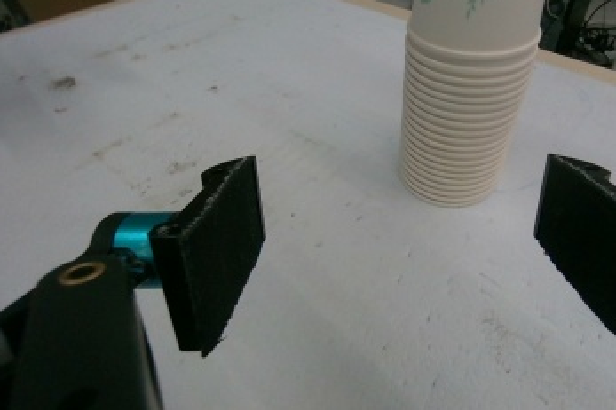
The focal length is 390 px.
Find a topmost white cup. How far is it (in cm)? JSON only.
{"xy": [467, 18], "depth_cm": 17.8}
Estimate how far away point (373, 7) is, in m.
0.511
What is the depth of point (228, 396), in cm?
18.0
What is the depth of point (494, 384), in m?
0.182
